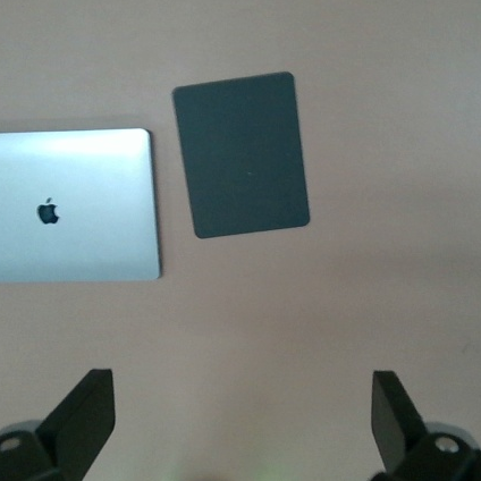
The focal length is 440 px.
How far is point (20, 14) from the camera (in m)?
0.569
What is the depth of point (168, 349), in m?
0.658
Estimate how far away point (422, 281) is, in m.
0.630
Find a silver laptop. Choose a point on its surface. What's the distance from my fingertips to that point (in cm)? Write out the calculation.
Where the fingertips would meet: pixel (242, 393), depth ≈ 16.4 cm
Silver laptop: pixel (43, 205), depth ≈ 61.1 cm
Ahead = object depth − fingertip depth = 61.1 − 16.4 = 44.7 cm
Right of the fingertips ≈ -30.6 cm
Down from the fingertips ≈ -9.2 cm
Straight-line distance = √(ahead² + right² + down²) = √(44.7² + (-30.6)² + (-9.2)²) = 54.9 cm
